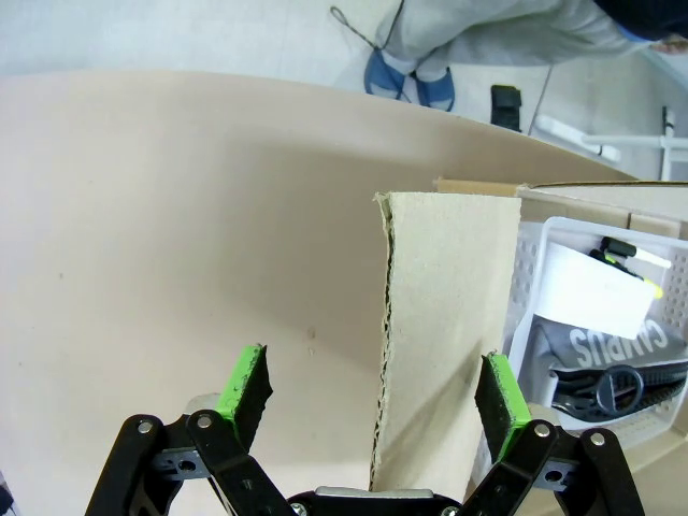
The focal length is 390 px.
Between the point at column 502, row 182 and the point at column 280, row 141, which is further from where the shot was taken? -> the point at column 502, row 182
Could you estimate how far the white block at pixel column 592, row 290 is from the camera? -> 23.3 centimeters
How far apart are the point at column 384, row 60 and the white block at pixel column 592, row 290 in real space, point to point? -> 98.9 centimeters
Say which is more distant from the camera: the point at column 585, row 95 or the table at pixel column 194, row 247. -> the point at column 585, row 95
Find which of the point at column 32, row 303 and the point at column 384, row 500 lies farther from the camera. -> the point at column 32, row 303
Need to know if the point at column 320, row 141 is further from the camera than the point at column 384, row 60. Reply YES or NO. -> NO
